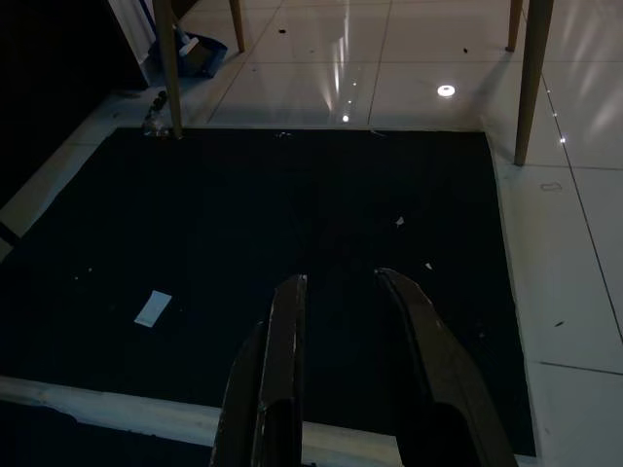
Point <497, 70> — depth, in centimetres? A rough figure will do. Approx. 136 centimetres.
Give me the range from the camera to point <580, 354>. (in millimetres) Approx. 731 millimetres.
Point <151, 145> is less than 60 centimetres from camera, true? No.
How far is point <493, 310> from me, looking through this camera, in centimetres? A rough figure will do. Approx. 80 centimetres.
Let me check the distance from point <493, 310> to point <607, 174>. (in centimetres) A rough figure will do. Approx. 52 centimetres.
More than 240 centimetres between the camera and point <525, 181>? No.
